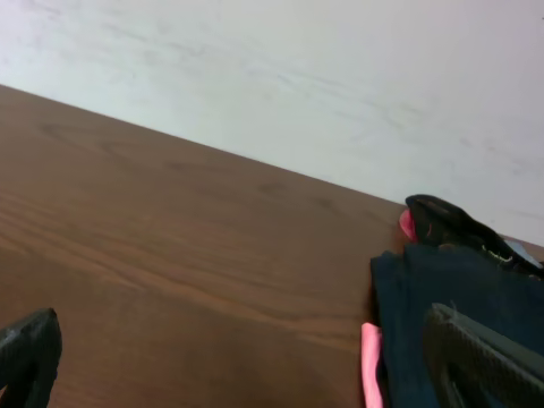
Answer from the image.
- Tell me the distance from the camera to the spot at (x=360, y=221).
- 54.7 centimetres.
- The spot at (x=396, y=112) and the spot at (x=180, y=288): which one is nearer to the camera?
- The spot at (x=180, y=288).
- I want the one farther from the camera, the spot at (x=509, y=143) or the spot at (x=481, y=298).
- The spot at (x=509, y=143).
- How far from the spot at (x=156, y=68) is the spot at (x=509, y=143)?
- 54.7 centimetres.
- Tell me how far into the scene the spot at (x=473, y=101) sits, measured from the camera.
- 55.5 centimetres.
